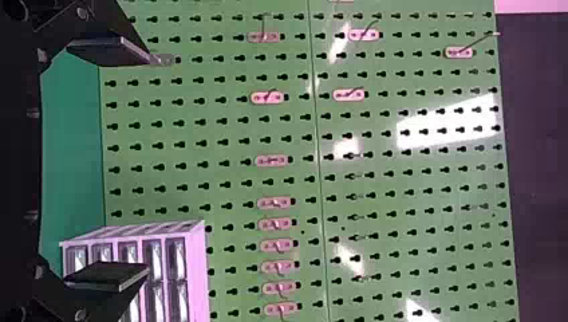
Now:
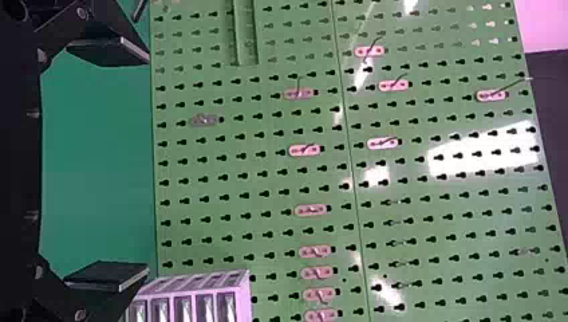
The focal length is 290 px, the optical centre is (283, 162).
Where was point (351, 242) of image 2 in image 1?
[311, 194]
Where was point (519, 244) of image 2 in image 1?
[470, 200]
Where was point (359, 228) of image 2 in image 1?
[320, 181]
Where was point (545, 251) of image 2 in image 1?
[493, 207]
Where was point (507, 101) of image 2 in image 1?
[473, 59]
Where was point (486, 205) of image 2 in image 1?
[445, 162]
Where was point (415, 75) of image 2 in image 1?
[387, 26]
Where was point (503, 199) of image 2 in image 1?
[460, 156]
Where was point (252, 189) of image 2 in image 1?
[210, 137]
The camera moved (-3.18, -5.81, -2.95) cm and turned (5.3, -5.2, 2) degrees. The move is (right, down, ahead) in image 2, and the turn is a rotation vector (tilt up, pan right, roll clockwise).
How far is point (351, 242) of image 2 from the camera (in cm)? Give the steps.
In image 1: (311, 194)
Lens distortion: small
Corrected for the turn = (311, 194) rotated by (-5.3, 5.2, -2) degrees = (340, 221)
Shift in y = 221 - 242 = -21 px
Pixels from centre = 221 - 162 = 59 px
Depth = (focal length * move down - pixels from centre * move ahead) / shift = (290 * (-5.81) - 59 * (-2.95)) / (-21) = (-1684.9 - (-174.05)) / (-21) = -1510.85 / (-21) = 71.9 cm
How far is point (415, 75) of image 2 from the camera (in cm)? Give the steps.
In image 1: (387, 26)
Lens distortion: small
Corrected for the turn = (387, 26) rotated by (-5.3, 5.2, -2) degrees = (409, 49)
Shift in y = 49 - 75 = -26 px
Pixels from centre = 49 - 162 = -113 px
Depth = (focal length * move down - pixels from centre * move ahead) / shift = (290 * (-5.81) - (-113) * (-2.95)) / (-26) = (-1684.9 - 333.35) / (-26) = -2018.25 / (-26) = 77.6 cm
